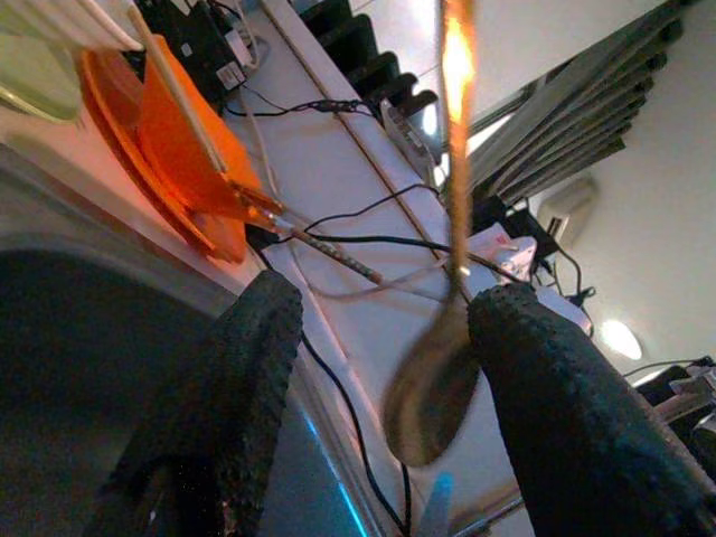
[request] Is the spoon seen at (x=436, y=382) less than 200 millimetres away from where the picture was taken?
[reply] Yes.
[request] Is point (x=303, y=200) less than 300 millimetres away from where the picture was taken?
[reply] No.
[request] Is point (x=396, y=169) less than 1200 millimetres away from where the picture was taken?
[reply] Yes.
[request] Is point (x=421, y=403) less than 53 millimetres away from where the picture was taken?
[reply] No.
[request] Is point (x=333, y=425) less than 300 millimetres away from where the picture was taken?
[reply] No.
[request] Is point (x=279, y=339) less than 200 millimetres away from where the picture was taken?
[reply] Yes.
